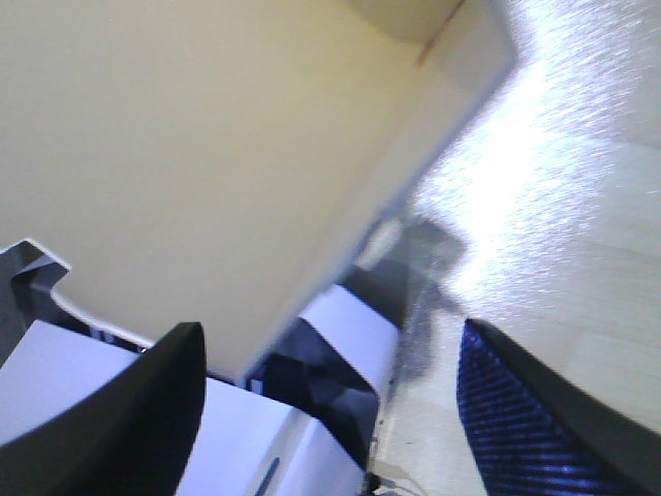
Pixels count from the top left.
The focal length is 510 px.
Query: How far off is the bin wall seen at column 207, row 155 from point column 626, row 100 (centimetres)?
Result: 52.5 centimetres
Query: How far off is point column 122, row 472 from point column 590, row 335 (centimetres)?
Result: 75.8 centimetres
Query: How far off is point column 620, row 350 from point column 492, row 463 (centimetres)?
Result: 73.1 centimetres
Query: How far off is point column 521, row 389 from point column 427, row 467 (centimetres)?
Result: 90.9 centimetres
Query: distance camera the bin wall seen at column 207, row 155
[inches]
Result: 14.5 inches
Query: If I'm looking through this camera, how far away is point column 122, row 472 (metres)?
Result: 0.075 metres
